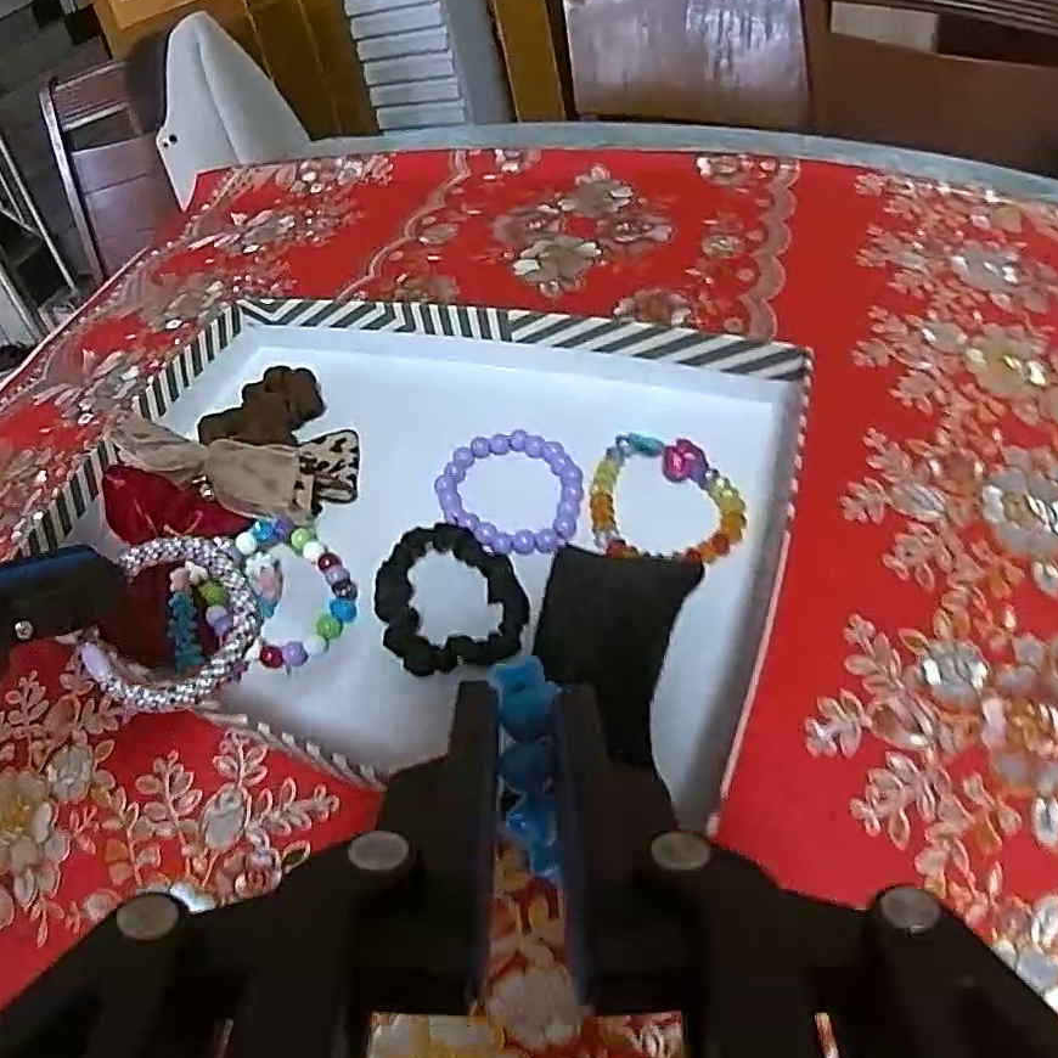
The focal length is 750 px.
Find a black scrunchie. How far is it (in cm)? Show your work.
Pixel: (393, 596)
Opposite edges: (376, 614), (520, 583)
Apparent size = sqrt((520 - 376)^2 + (614 - 583)^2) = 147 px
Real size: about 5.7 cm
Distance = focal length * real size / apparent size = 750 * 5.7 / 147 = 29.1 cm
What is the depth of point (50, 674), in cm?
30.3
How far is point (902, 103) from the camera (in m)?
0.711
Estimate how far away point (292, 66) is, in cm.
107.5
